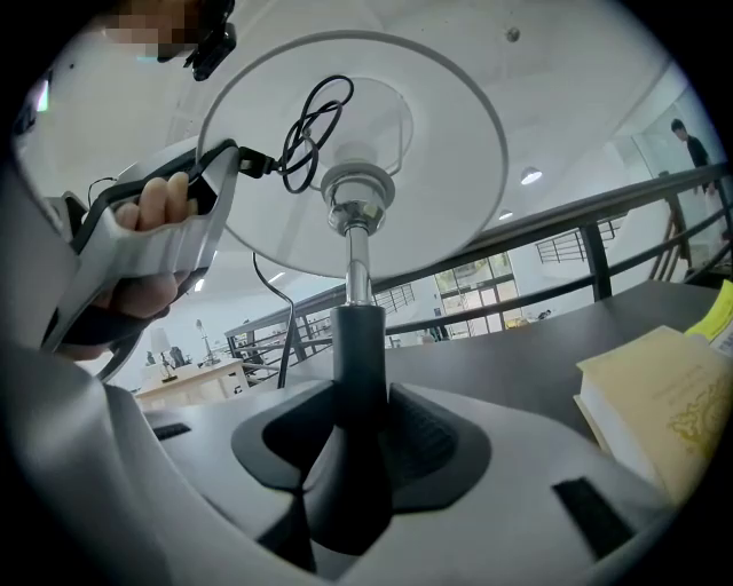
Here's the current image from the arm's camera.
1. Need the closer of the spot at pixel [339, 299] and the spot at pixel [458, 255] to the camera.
The spot at pixel [458, 255].
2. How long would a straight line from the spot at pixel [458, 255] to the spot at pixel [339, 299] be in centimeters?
Roughly 52.6 cm.
